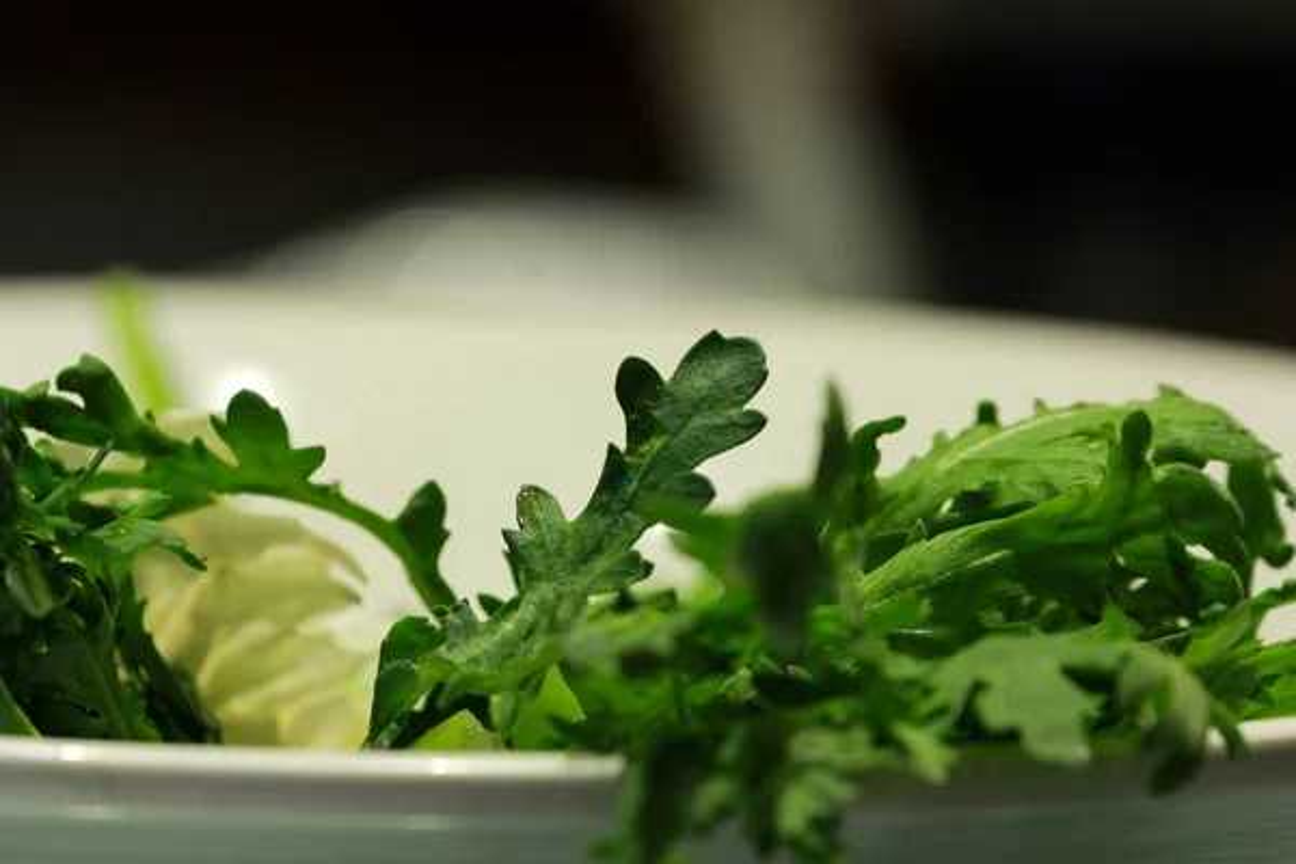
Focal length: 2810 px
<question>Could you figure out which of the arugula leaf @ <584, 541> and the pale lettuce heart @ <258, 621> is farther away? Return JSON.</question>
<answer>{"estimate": "pale lettuce heart"}</answer>
